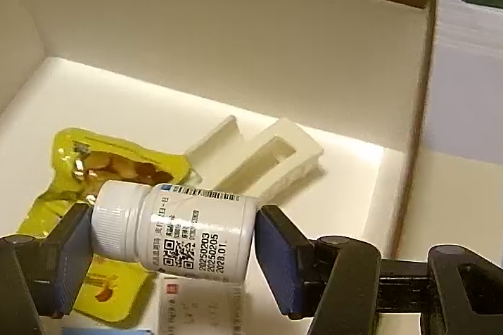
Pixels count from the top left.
Reading across the image the way English is read, which one comes earlier, the pouch at (79, 181) or the white pill bottle at (177, 231)?
1) the white pill bottle
2) the pouch
2)
Which way does the pouch at (79, 181) travel if it's shoved outward, away from the photo's middle, left or right?
1) left
2) right
1)
